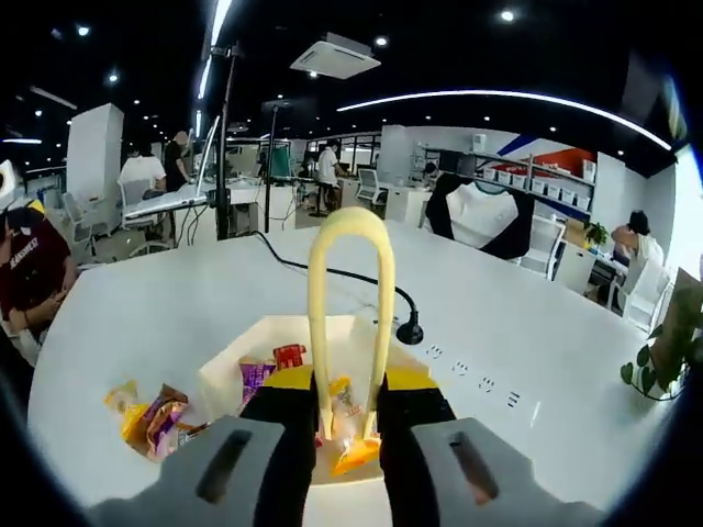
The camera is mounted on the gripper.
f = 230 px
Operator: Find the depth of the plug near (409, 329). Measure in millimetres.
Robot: About 277 millimeters.
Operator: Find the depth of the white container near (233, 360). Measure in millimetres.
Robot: About 198 millimeters.
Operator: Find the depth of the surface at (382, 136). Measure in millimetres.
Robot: About 5052 millimeters.
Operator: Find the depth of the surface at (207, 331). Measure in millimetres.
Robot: About 255 millimeters.
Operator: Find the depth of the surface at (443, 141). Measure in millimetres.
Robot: About 4526 millimeters.
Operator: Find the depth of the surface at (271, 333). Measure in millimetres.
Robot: About 248 millimeters.
